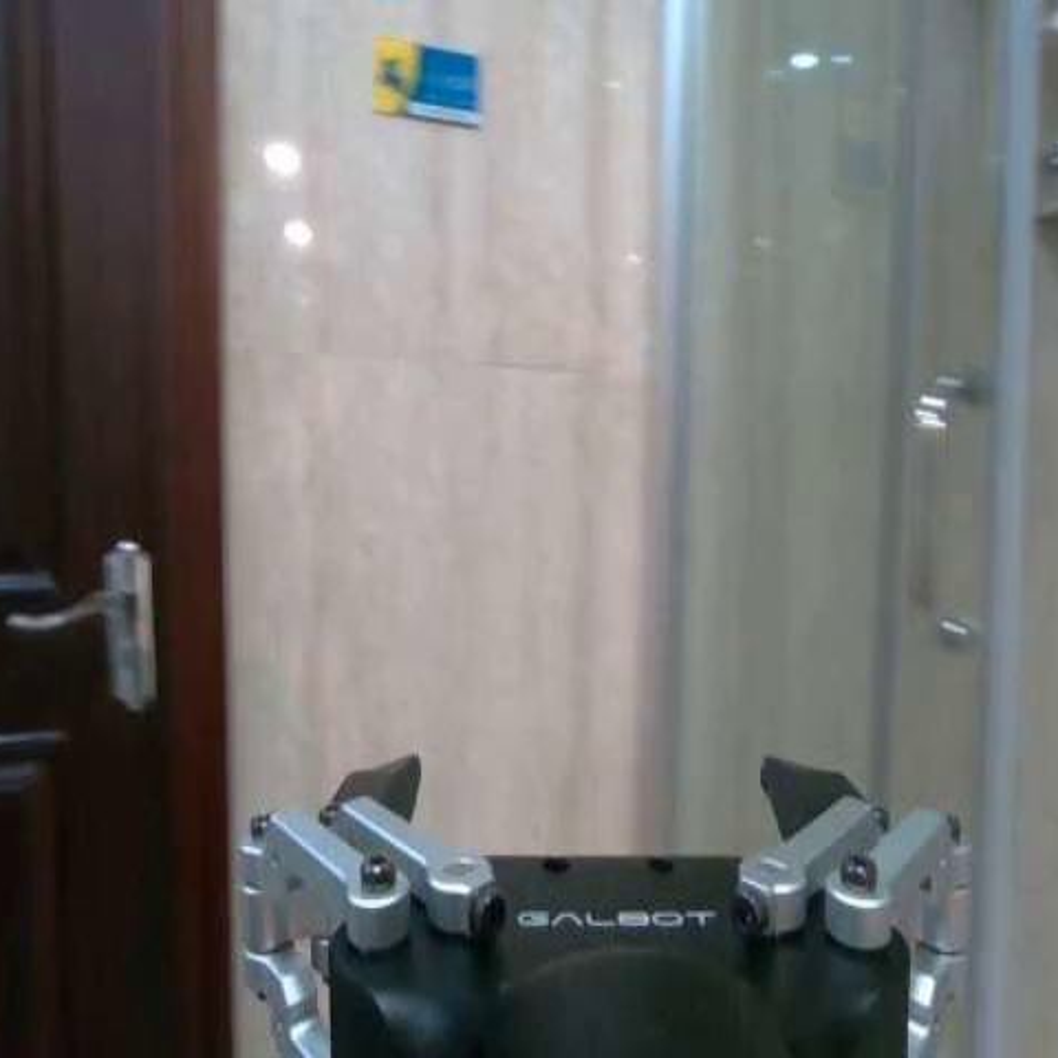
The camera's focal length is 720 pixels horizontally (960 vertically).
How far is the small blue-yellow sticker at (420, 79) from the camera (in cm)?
81.5
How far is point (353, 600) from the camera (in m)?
0.845
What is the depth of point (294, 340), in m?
0.810
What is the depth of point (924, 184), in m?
0.545
